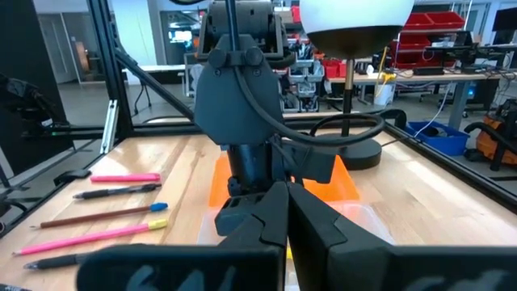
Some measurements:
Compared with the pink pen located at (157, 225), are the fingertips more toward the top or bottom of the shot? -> top
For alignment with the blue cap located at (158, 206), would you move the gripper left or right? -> left
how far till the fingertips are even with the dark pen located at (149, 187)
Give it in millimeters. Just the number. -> 311
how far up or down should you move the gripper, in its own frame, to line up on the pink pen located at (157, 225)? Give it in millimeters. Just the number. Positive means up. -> -173
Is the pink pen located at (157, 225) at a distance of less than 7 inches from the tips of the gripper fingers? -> nope
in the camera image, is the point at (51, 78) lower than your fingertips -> nope
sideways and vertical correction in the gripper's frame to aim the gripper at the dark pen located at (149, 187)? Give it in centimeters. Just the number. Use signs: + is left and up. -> 20.5, -17.3
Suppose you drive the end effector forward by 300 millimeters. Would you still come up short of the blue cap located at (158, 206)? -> nope
